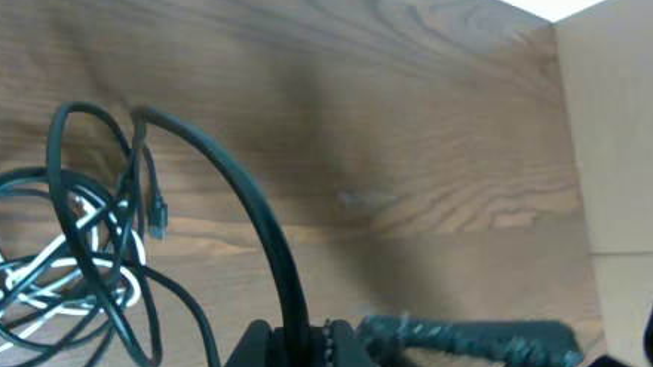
**Question:** How much more remote from the camera is pixel (383,231) than pixel (134,140)?
**Answer:** 164 mm

**Question:** How much more remote from the camera is pixel (475,284) than pixel (190,201)?
**Answer:** 223 mm

**Question:** How much is the distance from pixel (388,288) to pixel (383,231)?
**Answer:** 61 mm

**Question:** Let me know the depth of pixel (345,165).
**Answer:** 498 mm

**Question:** Pixel (334,241): more than 1100 mm from the lens or not?
**Answer:** No

**Question:** Give the depth of pixel (388,288) relative to the camera.
**Answer:** 510 mm

**Question:** distance from pixel (475,284) to pixel (190,201)?
**Answer:** 385 mm

